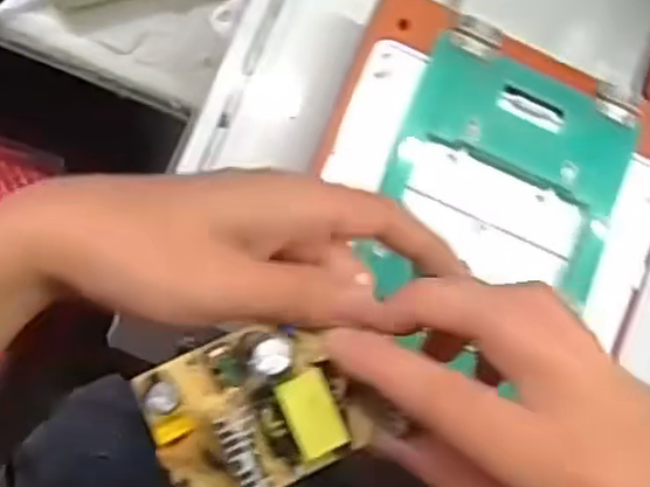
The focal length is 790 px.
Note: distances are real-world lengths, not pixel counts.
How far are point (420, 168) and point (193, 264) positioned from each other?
19.3 cm

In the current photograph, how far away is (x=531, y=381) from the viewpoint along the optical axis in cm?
26.2

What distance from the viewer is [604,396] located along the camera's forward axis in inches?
10.43

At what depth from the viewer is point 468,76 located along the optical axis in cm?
43.8

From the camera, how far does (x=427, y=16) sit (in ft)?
1.423

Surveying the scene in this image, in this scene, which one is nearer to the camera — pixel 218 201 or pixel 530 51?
pixel 218 201

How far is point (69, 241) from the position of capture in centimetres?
27.6

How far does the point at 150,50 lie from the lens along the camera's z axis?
1.980ft

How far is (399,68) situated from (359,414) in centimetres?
20.0

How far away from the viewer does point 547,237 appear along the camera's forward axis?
457 mm

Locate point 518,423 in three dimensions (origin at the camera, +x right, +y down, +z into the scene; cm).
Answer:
(5.9, 5.5, 26.1)

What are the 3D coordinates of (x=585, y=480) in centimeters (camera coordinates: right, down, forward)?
(7.6, 7.0, 25.5)

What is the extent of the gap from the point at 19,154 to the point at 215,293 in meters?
0.651

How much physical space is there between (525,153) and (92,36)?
343 millimetres

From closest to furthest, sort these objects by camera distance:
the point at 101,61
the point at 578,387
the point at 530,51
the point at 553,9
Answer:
the point at 578,387, the point at 530,51, the point at 553,9, the point at 101,61

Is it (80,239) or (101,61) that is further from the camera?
(101,61)

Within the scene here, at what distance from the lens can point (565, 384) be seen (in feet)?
0.859

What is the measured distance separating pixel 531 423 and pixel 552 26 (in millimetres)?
315

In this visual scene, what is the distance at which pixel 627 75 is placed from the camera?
50.7cm

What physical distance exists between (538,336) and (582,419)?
2.7cm

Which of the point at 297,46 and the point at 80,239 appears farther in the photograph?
the point at 297,46

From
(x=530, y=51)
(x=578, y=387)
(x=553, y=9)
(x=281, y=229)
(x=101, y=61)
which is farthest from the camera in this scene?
(x=101, y=61)

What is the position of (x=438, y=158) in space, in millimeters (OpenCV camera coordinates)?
(61, -48, 442)
